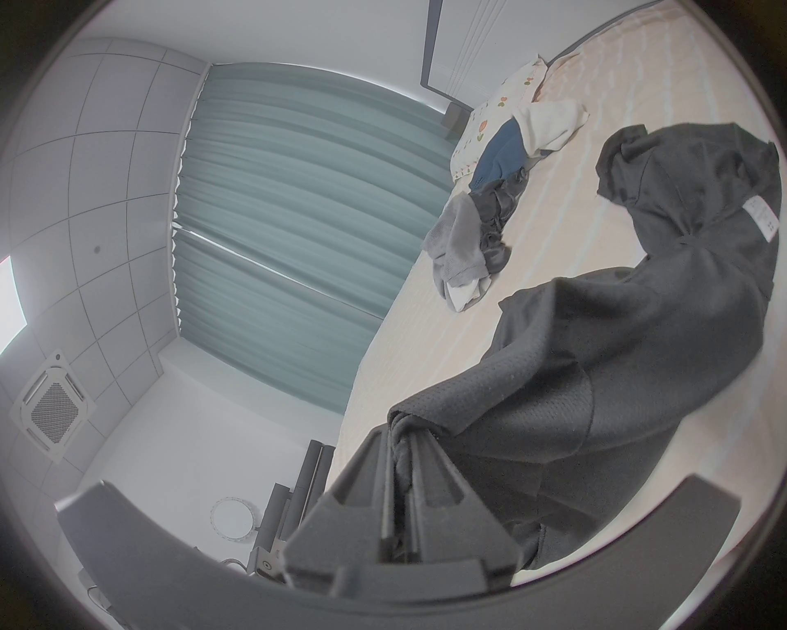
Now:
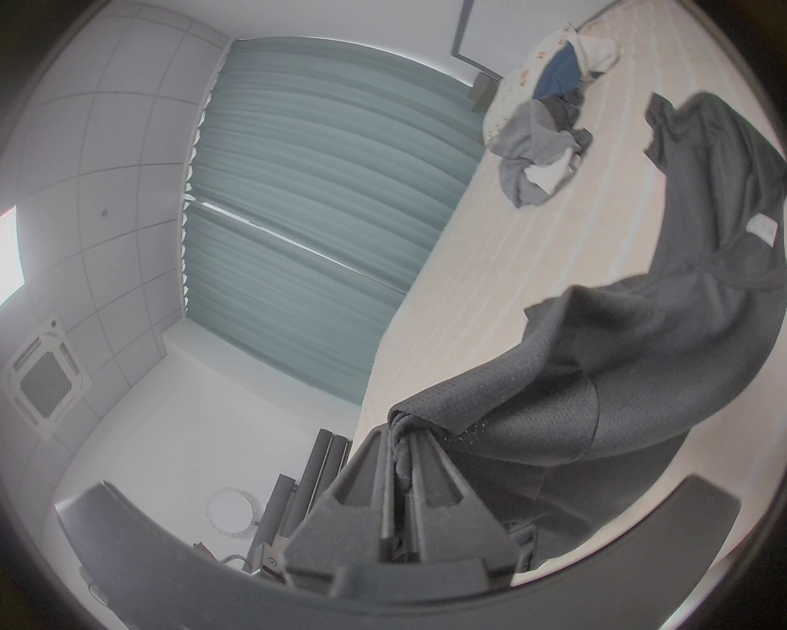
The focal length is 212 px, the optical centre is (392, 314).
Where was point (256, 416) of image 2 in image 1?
[250, 429]
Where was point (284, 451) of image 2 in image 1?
[277, 458]
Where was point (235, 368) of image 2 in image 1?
[228, 384]
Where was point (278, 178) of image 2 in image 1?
[259, 211]
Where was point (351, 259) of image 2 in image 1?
[331, 288]
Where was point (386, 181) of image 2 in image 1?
[360, 214]
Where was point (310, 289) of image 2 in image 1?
[294, 314]
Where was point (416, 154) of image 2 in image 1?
[388, 187]
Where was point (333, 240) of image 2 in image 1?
[314, 271]
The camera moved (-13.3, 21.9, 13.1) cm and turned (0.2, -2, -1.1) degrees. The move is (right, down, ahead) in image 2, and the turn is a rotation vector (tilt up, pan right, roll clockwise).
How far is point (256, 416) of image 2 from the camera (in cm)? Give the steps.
Same point in image 1: (250, 429)
Lens distortion: too large to triangulate
Depth by eye ≈ 206.6 cm
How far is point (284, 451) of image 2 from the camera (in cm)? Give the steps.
Same point in image 1: (277, 458)
Lens distortion: too large to triangulate
Depth by eye ≈ 194.3 cm
